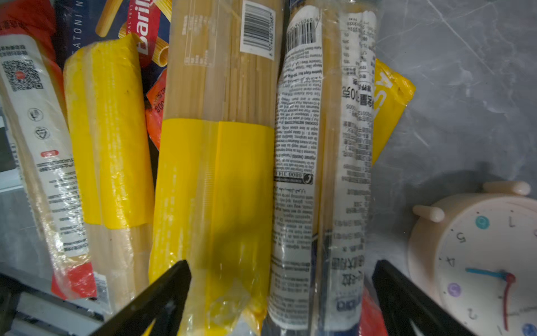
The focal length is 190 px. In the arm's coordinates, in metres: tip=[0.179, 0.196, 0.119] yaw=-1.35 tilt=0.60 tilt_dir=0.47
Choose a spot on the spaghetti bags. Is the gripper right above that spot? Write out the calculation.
Spaghetti bags: at (214, 174)
Where the gripper would land: (284, 250)
Error right in the image ~ -0.039 m
Error up in the image ~ 0.045 m
Image right, in the arm's axes = (cos(yaw), sin(yaw)) = (cos(-1.35), sin(-1.35)) = (0.219, -0.976)
Image up, in the arm's axes = (-sin(yaw), cos(yaw)) = (0.976, 0.219)
Move = error right * image right + error up * image up = -0.039 * (0.219, -0.976) + 0.045 * (0.976, 0.219) = (0.035, 0.048) m
New position = tip + move = (0.179, 0.196) + (0.035, 0.048) = (0.214, 0.244) m
Distance to move = sqrt(0.035**2 + 0.048**2) = 0.059 m
Lined up (within 0.02 m)? 0.059 >= 0.02, so no
